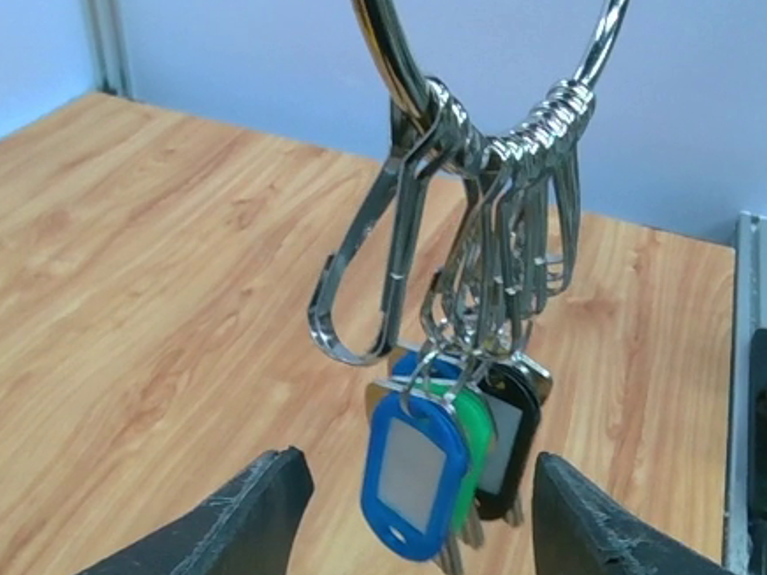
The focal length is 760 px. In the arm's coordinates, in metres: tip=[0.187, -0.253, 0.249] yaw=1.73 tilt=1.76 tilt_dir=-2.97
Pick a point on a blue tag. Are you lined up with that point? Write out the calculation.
Blue tag: at (416, 470)
Going straight down, the gripper lands at: (409, 468)
Gap right in the image ≈ 0.001 m
Gap up in the image ≈ -0.003 m
Image right, in the arm's axes = (cos(yaw), sin(yaw)) = (cos(1.73), sin(1.73)) = (-0.159, 0.987)
Image up, in the arm's axes = (-sin(yaw), cos(yaw)) = (-0.987, -0.159)
Move = gap right * image right + gap up * image up = 0.001 * (-0.159, 0.987) + (-0.003) * (-0.987, -0.159) = (0.003, 0.001) m
Goal = tip + move = (0.187, -0.253) + (0.003, 0.001) = (0.190, -0.252) m
Distance to move = sqrt(0.003^2 + 0.001^2) = 0.003 m
Lined up (within 0.02 m)? 0.003 < 0.02, so yes
